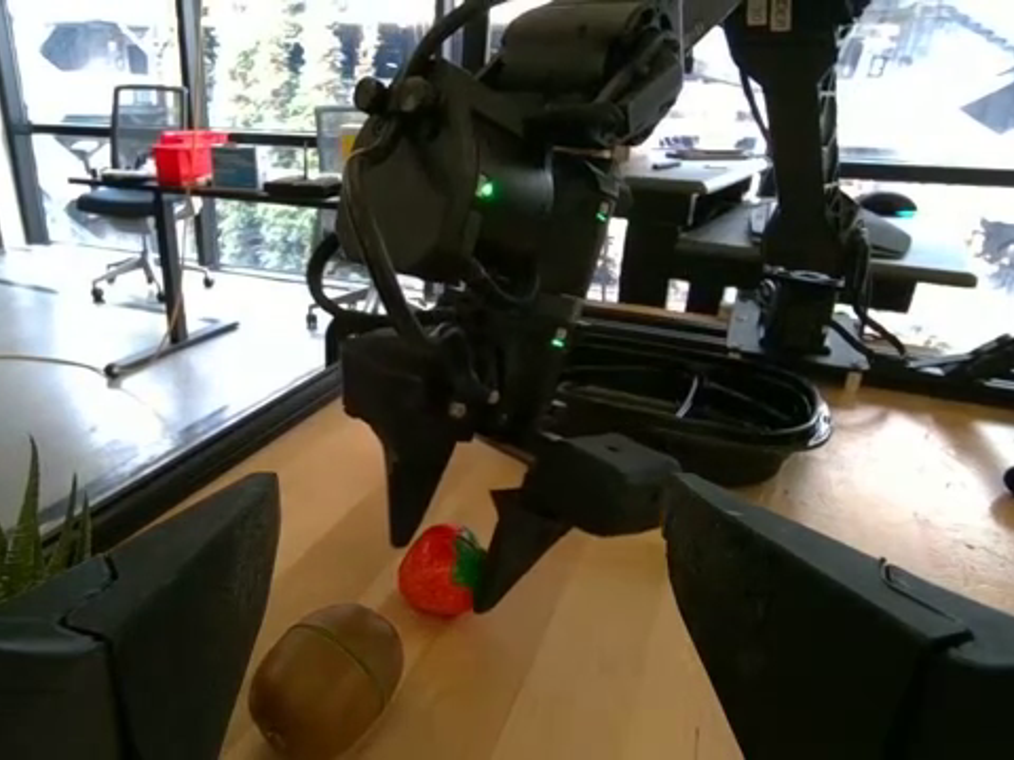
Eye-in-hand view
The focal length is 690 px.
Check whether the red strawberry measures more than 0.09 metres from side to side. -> No.
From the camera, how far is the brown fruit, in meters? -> 0.255 metres.
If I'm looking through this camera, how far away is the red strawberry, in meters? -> 0.331 metres.
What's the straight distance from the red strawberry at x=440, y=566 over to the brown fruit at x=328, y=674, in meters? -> 0.091 metres.
